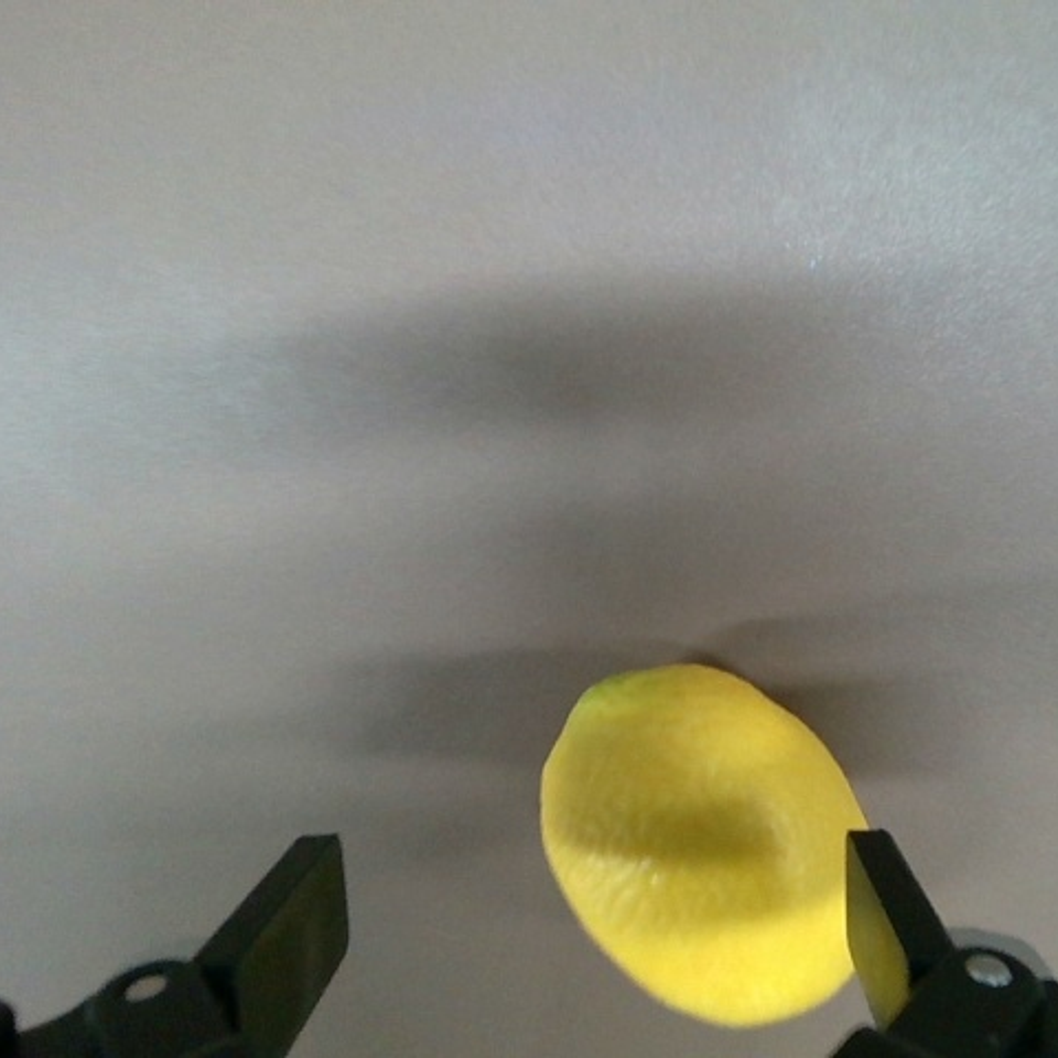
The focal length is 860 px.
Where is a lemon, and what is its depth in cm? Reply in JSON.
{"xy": [699, 814], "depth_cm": 17.0}
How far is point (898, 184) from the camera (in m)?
0.174
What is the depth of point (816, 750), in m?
0.190
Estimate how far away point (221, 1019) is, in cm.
9.7
